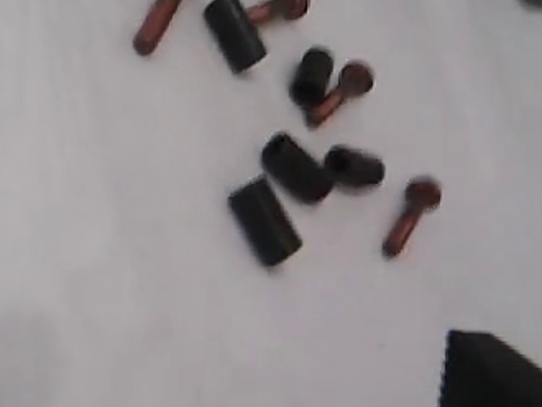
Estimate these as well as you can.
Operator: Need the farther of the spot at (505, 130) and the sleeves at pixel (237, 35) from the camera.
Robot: spot at (505, 130)
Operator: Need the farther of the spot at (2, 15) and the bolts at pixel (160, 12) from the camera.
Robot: bolts at pixel (160, 12)
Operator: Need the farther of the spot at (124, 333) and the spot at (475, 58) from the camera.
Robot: spot at (475, 58)
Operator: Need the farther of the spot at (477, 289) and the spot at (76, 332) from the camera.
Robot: spot at (477, 289)
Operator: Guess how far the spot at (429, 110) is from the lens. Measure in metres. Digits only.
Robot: 0.565
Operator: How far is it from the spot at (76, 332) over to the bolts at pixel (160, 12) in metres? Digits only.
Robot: 0.157
